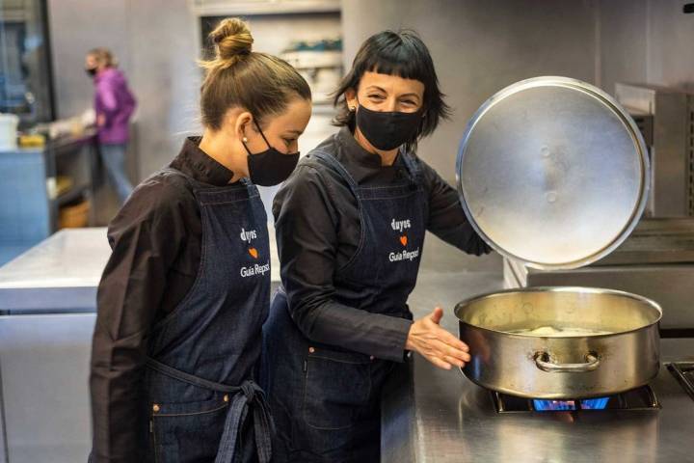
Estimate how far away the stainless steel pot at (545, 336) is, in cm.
136.6
